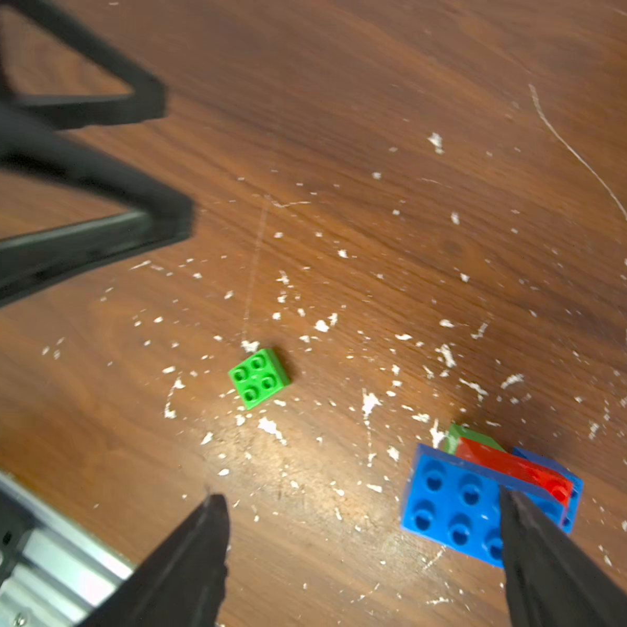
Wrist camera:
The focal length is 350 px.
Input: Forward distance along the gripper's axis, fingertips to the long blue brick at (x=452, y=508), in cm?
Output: About 3.7 centimetres.
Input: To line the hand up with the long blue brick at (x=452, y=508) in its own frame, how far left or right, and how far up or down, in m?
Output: It's 0.041 metres right and 0.046 metres down.
